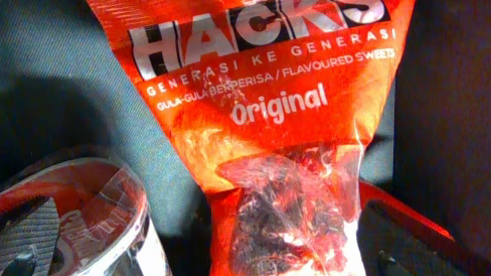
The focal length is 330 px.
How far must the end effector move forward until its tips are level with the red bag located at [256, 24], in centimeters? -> 4.3 centimeters
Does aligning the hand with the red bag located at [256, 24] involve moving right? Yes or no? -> yes
